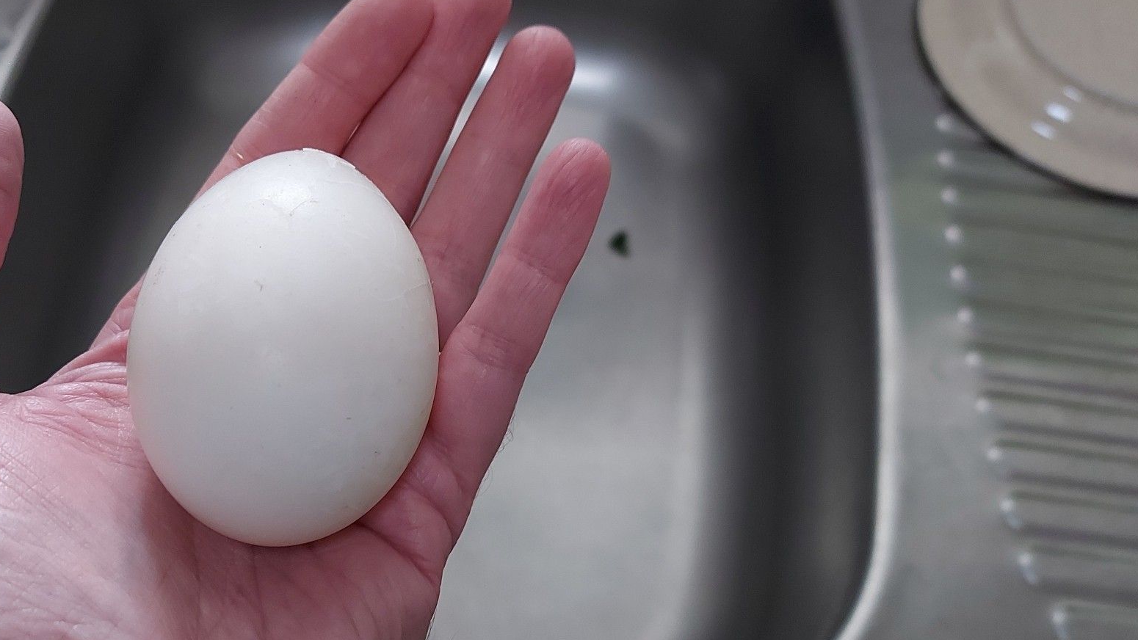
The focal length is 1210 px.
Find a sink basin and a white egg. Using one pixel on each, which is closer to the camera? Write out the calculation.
Sink basin: at (665, 310), depth ≈ 41.8 cm
White egg: at (282, 349), depth ≈ 25.6 cm
Compare the depths: 25.6 < 41.8
Answer: white egg
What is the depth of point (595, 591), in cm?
36.8
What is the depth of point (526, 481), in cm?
38.4
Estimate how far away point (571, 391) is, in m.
0.400
